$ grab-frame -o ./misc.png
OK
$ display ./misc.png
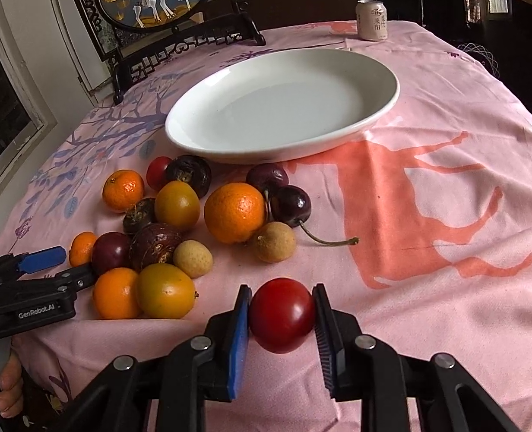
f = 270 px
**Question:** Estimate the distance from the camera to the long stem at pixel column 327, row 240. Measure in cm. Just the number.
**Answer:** 16.7

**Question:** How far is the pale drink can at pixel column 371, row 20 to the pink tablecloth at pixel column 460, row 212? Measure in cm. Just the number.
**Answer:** 46.9

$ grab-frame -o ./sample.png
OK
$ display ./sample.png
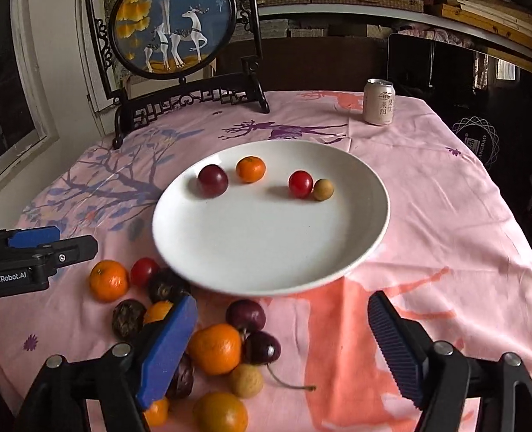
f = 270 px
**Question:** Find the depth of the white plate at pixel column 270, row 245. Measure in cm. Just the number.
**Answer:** 26.4

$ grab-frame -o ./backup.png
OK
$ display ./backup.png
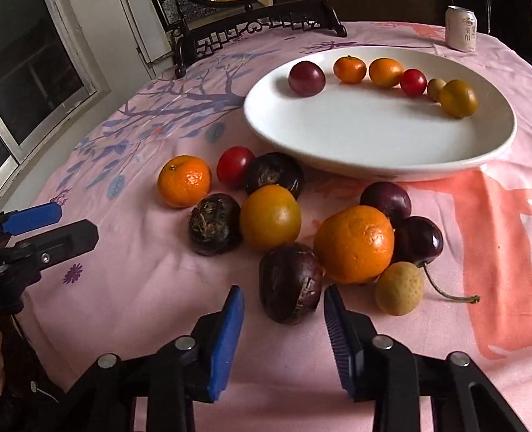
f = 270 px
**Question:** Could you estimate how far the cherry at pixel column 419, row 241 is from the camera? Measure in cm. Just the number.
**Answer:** 11.2

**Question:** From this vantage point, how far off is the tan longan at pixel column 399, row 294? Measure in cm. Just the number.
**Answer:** 10.4

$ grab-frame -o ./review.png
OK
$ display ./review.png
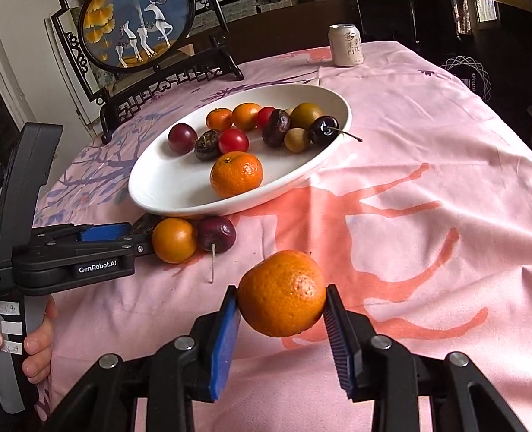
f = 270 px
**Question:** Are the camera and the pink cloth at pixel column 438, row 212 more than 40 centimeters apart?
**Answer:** No

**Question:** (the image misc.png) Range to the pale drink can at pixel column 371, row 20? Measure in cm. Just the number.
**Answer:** 39.6

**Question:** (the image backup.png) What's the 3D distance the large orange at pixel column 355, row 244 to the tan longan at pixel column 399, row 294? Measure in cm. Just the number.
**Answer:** 3.1

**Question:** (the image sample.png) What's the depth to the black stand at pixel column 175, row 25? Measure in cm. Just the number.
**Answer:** 48.2

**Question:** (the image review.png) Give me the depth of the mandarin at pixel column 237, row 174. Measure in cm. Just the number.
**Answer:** 21.0

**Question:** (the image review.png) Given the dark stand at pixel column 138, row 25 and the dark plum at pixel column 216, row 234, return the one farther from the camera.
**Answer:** dark stand

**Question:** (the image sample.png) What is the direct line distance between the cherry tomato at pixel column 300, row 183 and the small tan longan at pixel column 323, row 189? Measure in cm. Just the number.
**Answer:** 2.8

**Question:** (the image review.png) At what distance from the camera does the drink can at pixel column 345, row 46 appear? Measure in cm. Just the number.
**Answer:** 43.2

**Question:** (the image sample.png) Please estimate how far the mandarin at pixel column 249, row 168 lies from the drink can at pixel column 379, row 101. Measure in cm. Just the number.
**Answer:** 31.8

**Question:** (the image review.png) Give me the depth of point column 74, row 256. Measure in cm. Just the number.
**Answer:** 12.6

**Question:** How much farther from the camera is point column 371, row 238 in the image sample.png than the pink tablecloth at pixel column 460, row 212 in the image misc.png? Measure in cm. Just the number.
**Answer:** 7.4

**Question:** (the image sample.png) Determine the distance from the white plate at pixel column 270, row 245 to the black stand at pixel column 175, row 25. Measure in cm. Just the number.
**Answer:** 57.0

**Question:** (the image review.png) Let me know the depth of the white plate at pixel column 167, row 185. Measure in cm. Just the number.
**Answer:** 28.9

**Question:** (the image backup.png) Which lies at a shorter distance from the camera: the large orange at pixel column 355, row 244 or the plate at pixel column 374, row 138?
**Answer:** large orange

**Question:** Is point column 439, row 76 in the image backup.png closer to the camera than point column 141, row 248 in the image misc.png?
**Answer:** No

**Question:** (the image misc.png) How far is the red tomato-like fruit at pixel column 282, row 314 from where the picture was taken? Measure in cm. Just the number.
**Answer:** 10.1

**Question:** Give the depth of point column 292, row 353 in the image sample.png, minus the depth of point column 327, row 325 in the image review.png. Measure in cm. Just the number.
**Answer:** 7.9

